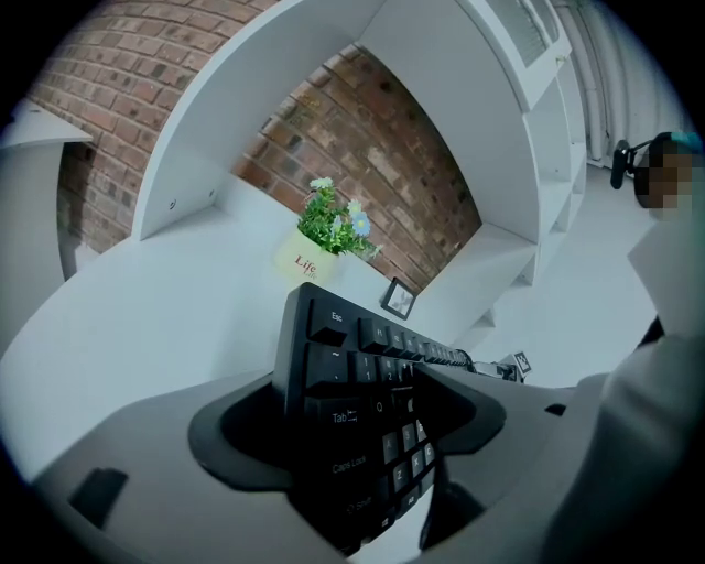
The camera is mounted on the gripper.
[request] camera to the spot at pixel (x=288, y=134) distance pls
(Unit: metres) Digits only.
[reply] 0.296
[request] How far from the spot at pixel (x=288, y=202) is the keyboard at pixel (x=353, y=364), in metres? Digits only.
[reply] 0.415
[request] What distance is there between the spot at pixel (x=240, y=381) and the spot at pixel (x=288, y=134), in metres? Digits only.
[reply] 0.461
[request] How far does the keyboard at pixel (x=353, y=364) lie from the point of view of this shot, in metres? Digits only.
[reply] 0.096
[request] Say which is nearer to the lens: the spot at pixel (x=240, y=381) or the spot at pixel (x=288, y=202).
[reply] spot at pixel (x=240, y=381)
